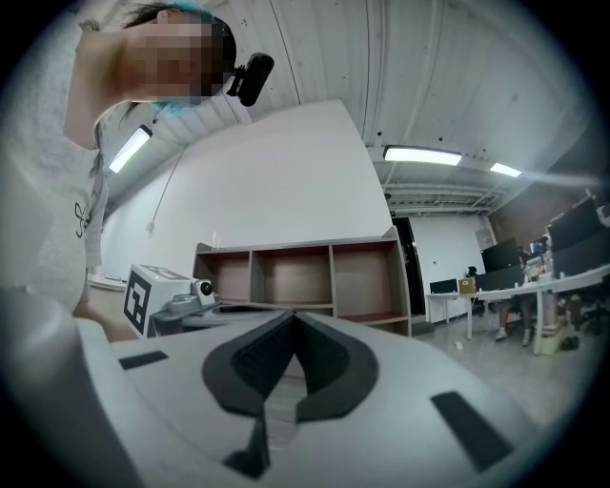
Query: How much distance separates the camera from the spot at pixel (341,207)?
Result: Maybe 70.3 centimetres.
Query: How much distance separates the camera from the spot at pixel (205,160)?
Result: Maybe 112.4 centimetres.
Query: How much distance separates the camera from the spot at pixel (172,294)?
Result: Maybe 11.3 centimetres.
